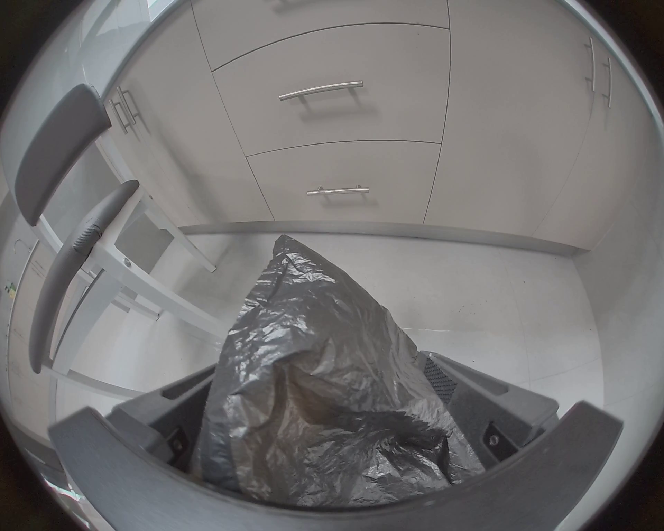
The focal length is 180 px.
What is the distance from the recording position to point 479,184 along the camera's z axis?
31.9cm

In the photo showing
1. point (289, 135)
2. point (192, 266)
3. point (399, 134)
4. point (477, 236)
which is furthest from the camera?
point (192, 266)

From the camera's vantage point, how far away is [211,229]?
0.772 meters

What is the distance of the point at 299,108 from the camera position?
0.280m

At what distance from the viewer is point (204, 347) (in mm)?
454

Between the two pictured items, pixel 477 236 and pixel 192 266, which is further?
pixel 192 266

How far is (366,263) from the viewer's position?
549 mm

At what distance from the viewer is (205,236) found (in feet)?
2.572

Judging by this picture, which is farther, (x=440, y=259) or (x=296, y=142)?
(x=440, y=259)

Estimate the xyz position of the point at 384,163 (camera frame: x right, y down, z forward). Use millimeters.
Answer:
(113, -222, 348)

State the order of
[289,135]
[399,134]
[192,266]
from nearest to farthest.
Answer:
[399,134] < [289,135] < [192,266]

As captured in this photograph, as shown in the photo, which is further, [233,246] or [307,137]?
[233,246]

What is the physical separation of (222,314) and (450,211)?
73.7cm

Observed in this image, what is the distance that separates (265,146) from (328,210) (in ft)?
0.771

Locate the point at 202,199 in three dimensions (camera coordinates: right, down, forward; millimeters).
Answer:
(-463, -236, 531)

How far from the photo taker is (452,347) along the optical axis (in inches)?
14.26

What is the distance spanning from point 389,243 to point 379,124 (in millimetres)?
371

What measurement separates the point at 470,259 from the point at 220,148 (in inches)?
31.58

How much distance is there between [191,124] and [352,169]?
0.438 meters

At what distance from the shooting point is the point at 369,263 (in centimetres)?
54.8

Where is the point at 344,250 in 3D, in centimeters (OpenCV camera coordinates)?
(4.2, -5.0, 59.1)

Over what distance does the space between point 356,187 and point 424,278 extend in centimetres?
31.8

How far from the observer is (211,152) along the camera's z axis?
37.8cm
